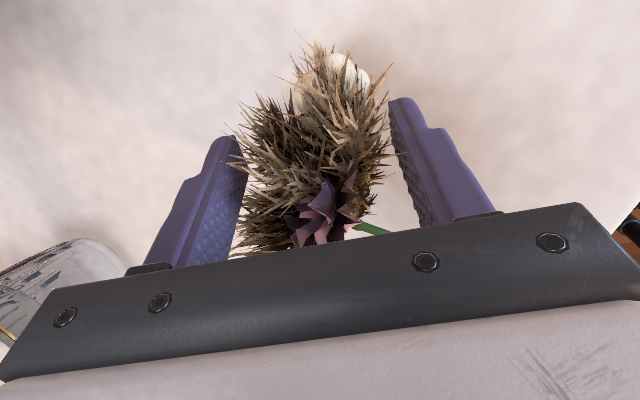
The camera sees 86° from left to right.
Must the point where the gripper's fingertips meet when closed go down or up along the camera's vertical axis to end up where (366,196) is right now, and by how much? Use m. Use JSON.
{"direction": "down", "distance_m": 0.026}

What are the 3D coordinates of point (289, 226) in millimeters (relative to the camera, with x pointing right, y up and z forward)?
(-13, -11, 143)

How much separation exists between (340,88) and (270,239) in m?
0.074

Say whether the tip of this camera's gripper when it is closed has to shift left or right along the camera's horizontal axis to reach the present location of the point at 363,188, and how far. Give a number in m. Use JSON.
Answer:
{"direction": "right", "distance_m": 0.021}

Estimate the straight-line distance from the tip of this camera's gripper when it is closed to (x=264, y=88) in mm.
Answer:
73

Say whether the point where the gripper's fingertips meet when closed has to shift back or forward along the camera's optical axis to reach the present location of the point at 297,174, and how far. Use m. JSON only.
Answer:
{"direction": "back", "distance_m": 0.023}

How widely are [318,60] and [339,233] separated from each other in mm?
72

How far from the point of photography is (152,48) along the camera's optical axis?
20.6 cm

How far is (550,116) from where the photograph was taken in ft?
0.592

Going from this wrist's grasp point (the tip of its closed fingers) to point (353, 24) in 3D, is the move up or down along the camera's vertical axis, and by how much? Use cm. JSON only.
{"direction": "up", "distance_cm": 6.5}

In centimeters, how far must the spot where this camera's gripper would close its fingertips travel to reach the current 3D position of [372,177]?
3.1

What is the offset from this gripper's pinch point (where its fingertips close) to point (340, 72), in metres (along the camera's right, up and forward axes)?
(0.010, 0.017, -0.032)

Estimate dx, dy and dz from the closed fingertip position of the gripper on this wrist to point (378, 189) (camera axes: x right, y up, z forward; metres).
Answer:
(0.040, -0.021, 0.068)

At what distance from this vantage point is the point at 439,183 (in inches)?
3.65

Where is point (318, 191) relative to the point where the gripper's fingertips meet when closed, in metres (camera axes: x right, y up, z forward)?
(0.002, -0.024, -0.019)

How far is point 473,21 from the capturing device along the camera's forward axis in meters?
0.168

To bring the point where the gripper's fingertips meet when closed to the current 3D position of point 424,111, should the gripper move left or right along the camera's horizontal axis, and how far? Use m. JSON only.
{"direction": "right", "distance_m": 0.061}

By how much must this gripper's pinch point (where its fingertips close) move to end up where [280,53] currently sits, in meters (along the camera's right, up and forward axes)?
(-0.020, 0.055, 0.043)

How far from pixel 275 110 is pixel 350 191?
5.4 cm

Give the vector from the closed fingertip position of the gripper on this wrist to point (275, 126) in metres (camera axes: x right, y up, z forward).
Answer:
(-0.017, 0.005, -0.002)
